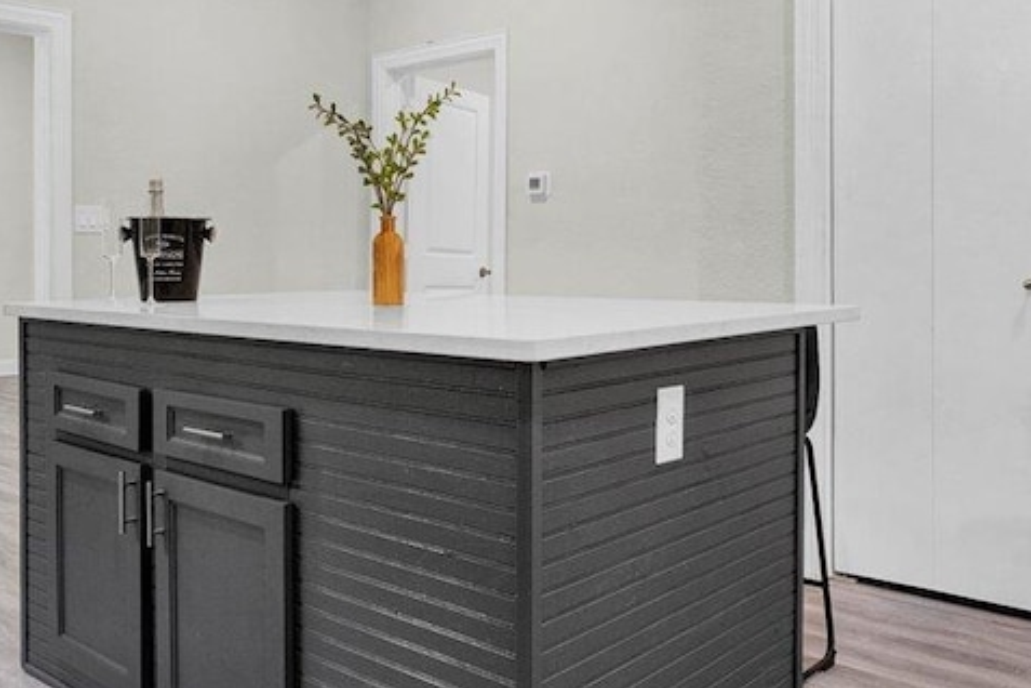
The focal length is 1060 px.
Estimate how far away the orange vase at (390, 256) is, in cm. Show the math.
Edge pixels: (388, 215), (388, 308)
Actual size: about 20.5 cm
Size in pixels = 308 - 215 = 93 px
Distance from the camera = focal length * actual size / size in pixels = 1060 * 20.5 / 93 = 233.7 cm
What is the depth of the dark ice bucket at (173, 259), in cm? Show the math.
Edge pixels: (120, 236), (215, 236)
Actual size: about 23.0 cm
Size in pixels = 215 - 120 = 95 px
Distance from the camera = focal length * actual size / size in pixels = 1060 * 23.0 / 95 = 256.6 cm
